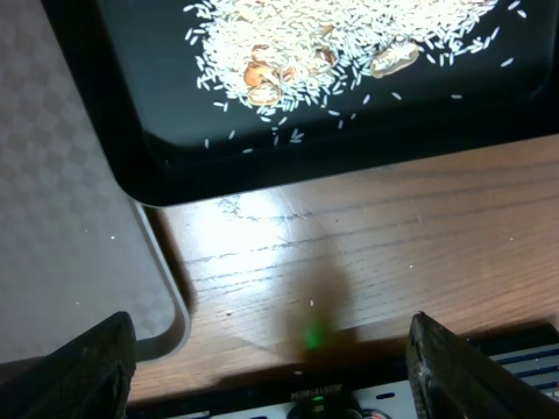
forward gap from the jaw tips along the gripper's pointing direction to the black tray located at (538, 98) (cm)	16.2
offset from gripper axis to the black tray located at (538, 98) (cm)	right 16.3 / up 3.8
